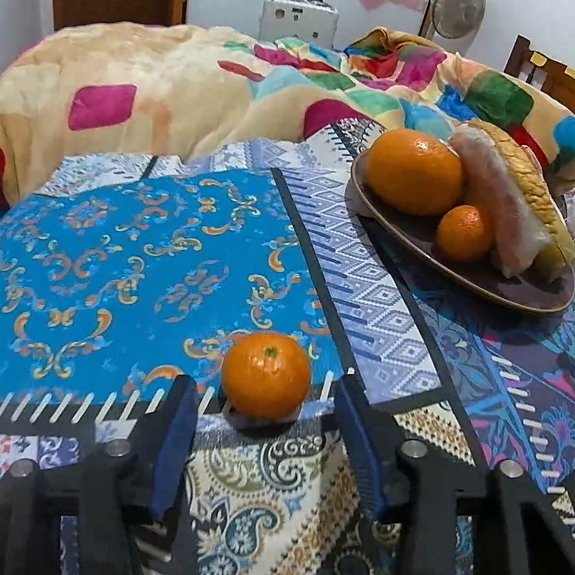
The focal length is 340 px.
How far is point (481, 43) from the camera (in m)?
1.178
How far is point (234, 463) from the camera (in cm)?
11.2
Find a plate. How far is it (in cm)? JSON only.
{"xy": [516, 289], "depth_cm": 17.8}
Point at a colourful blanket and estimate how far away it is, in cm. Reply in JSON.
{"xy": [211, 84], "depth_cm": 39.7}
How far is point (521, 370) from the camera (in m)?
0.149
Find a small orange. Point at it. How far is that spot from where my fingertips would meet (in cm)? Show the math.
Where the fingertips would meet: at (266, 385), depth ≈ 13.1 cm
Small orange: at (267, 375), depth ≈ 11.2 cm
Ahead = object depth − fingertip depth = 11.2 − 13.1 = -1.9 cm
Right of the fingertips ≈ 0.0 cm
Down from the fingertips ≈ -0.9 cm
Straight-line distance = √(ahead² + right² + down²) = √((-1.9)² + 0.0² + (-0.9)²) = 2.1 cm
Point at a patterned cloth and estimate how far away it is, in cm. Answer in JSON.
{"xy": [101, 283], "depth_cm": 15.8}
